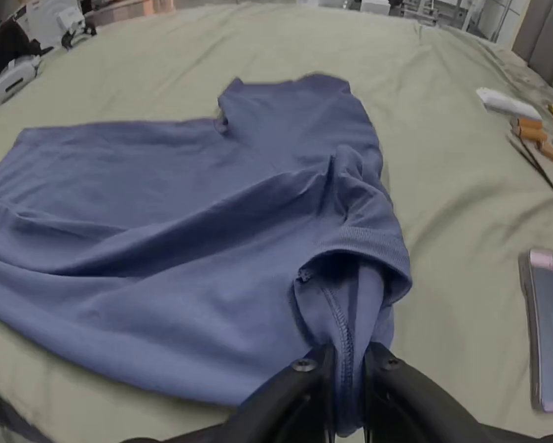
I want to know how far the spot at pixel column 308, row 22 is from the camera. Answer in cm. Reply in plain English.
From the viewpoint of this photo, the spot at pixel column 308, row 22 is 62.0 cm away.
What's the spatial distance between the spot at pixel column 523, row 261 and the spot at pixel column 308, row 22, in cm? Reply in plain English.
A straight line from the spot at pixel column 523, row 261 to the spot at pixel column 308, row 22 would be 72.6 cm long.
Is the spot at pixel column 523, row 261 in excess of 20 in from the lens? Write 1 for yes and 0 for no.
0
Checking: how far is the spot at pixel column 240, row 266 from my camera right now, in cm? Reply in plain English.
The spot at pixel column 240, row 266 has a depth from the camera of 20.8 cm.
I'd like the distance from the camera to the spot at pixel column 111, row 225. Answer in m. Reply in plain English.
The spot at pixel column 111, row 225 is at a depth of 0.244 m.
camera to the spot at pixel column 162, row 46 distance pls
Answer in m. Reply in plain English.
The camera is separated from the spot at pixel column 162, row 46 by 0.569 m.
